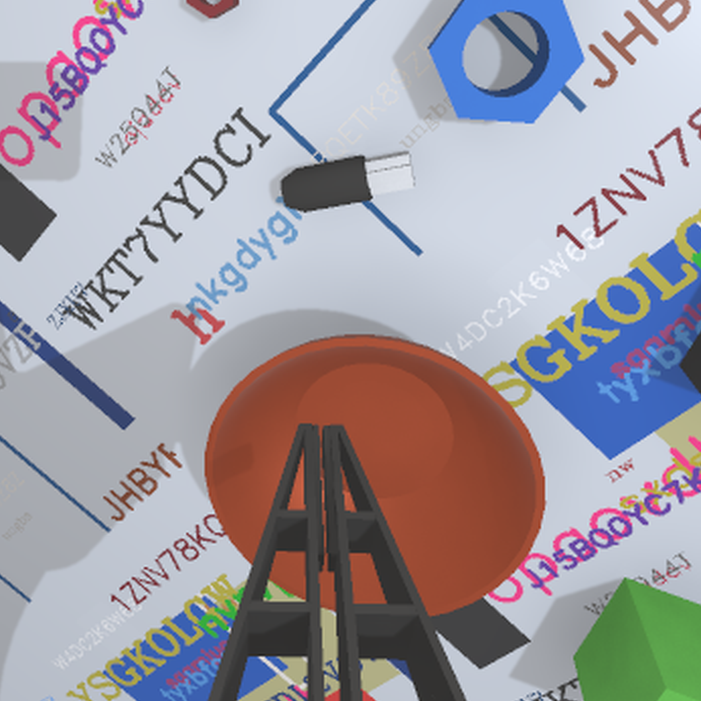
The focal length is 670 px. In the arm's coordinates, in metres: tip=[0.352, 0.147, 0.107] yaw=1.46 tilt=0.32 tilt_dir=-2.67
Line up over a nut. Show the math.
Nut: pixel (537, 80)
Going straight down, the gripper lands at: (358, 260)
Error right in the picture ≈ 0.050 m
Error up in the picture ≈ 0.068 m
Picture right, in the arm's axes = (cos(yaw), sin(yaw)) = (cos(1.46), sin(1.46)) = (0.111, 0.994)
Picture up, in the arm's axes = (-sin(yaw), cos(yaw)) = (-0.994, 0.111)
Move = error right · picture right + error up · picture up = 0.050 · (0.111, 0.994) + 0.068 · (-0.994, 0.111) = (-0.062, 0.057) m
New position = tip + move = (0.352, 0.147) + (-0.062, 0.057) = (0.290, 0.204) m
Distance to move = √((-0.062)² + 0.057²) = 0.084 m
Already lined up (within 0.02 m)? 0.084 ≥ 0.02, so no
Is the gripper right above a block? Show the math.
Block: pixel (677, 673)
Going straight down, the gripper lands at: (358, 260)
Error right in the picture ≈ 0.122 m
Error up in the picture ≈ -0.128 m
Picture right, in the arm's axes = (cos(yaw), sin(yaw)) = (cos(1.46), sin(1.46)) = (0.111, 0.994)
Picture up, in the arm's axes = (-sin(yaw), cos(yaw)) = (-0.994, 0.111)
Move = error right · picture right + error up · picture up = 0.122 · (0.111, 0.994) + (-0.128) · (-0.994, 0.111) = (0.141, 0.107) m
New position = tip + move = (0.352, 0.147) + (0.141, 0.107) = (0.493, 0.254) m
Distance to move = √(0.141² + 0.107²) = 0.177 m
Lined up (within 0.02 m)? 0.177 ≥ 0.02, so no
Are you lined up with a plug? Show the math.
Plug: pixel (347, 181)
Going straight down, the gripper lands at: (358, 260)
Error right in the picture ≈ -0.006 m
Error up in the picture ≈ 0.033 m
Picture right, in the arm's axes = (cos(yaw), sin(yaw)) = (cos(1.46), sin(1.46)) = (0.111, 0.994)
Picture up, in the arm's axes = (-sin(yaw), cos(yaw)) = (-0.994, 0.111)
Move = error right · picture right + error up · picture up = -0.006 · (0.111, 0.994) + 0.033 · (-0.994, 0.111) = (-0.033, -0.002) m
New position = tip + move = (0.352, 0.147) + (-0.033, -0.002) = (0.319, 0.145) m
Distance to move = √((-0.033)² + (-0.002)²) = 0.033 m
Lined up (within 0.02 m)? 0.033 ≥ 0.02, so no
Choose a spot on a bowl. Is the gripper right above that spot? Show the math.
Bowl: pixel (410, 452)
Going straight down, the gripper lands at: (358, 260)
Error right in the picture ≈ 0.026 m
Error up in the picture ≈ -0.079 m
Picture right, in the arm's axes = (cos(yaw), sin(yaw)) = (cos(1.46), sin(1.46)) = (0.111, 0.994)
Picture up, in the arm's axes = (-sin(yaw), cos(yaw)) = (-0.994, 0.111)
Move = error right · picture right + error up · picture up = 0.026 · (0.111, 0.994) + (-0.079) · (-0.994, 0.111) = (0.081, 0.017) m
New position = tip + move = (0.352, 0.147) + (0.081, 0.017) = (0.433, 0.164) m
Distance to move = √(0.081² + 0.017²) = 0.083 m
Lined up (within 0.02 m)? 0.083 ≥ 0.02, so no
